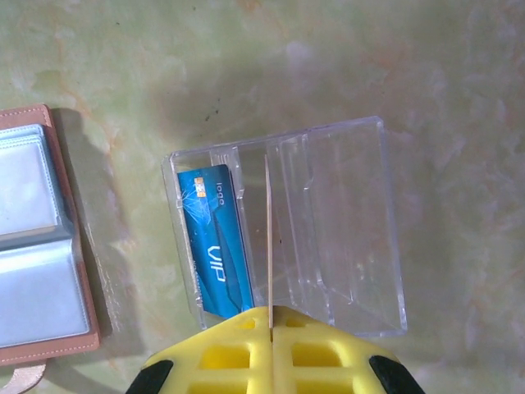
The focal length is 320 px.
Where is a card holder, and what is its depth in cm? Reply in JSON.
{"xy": [47, 319], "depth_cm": 20.2}
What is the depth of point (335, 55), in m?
0.20
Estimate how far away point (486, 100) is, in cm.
20.1
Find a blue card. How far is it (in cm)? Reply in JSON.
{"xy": [207, 188], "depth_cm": 17.0}
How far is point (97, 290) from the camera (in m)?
0.21
